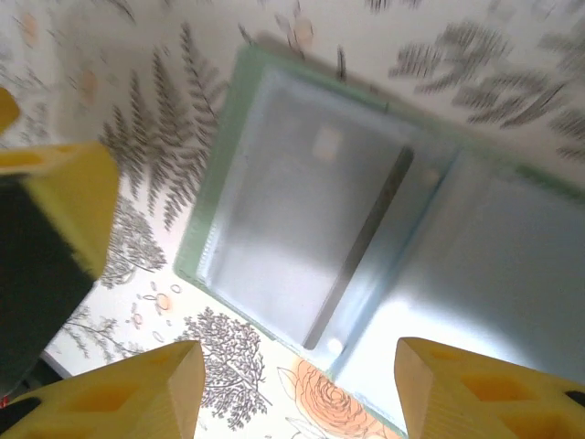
Input: Give me the depth of pixel (77, 219). (in centimetres) Round it. Format: JSON
Output: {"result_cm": 9}
Input: Which one's further back, pixel (384, 149) or pixel (102, 375)? Format: JSON
Output: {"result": "pixel (384, 149)"}
Input: Which is nearest the camera out of pixel (444, 294) and pixel (25, 317)? Format: JSON
Output: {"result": "pixel (25, 317)"}
Input: How far off is pixel (311, 170) from whoever took this picture? (in centimetres) Round it. Format: JSON
Output: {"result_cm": 14}
Input: How far off is pixel (77, 219) from pixel (25, 317)? (in centimetres) Round it. Format: JSON
Output: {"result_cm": 3}
Input: camera to pixel (288, 225) distance pls
(in centimetres) Round it. Format: JSON
Output: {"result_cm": 14}
